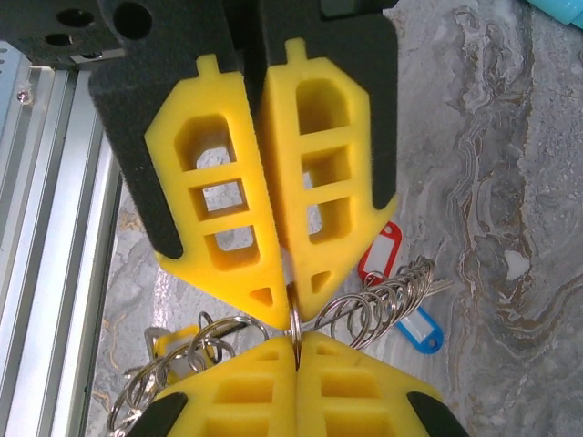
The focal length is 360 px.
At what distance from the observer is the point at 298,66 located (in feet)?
0.213

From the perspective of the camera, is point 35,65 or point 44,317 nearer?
point 44,317

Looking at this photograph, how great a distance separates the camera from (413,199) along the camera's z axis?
0.266 m

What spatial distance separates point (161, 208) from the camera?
69 millimetres

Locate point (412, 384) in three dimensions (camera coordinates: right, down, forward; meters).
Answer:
(0.022, 0.031, 0.065)

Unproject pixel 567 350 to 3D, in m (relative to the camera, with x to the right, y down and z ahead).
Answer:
(0.187, 0.089, 0.239)

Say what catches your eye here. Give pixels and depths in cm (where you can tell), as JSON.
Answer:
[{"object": "keys", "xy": [382, 250], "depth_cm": 25.5}, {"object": "blue tag", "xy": [424, 332], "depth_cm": 23.4}, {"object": "keyring", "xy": [296, 319]}]

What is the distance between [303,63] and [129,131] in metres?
0.034

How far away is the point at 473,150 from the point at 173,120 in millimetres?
269

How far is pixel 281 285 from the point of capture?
0.082m

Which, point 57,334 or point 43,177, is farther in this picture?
point 43,177

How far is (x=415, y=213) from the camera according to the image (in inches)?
10.35

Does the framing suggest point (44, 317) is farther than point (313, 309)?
Yes

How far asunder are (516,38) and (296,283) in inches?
13.17

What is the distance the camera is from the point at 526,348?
0.786 feet

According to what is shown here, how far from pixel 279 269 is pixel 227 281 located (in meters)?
0.012

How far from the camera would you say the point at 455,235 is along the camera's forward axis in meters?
0.259

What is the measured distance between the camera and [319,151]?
0.239ft
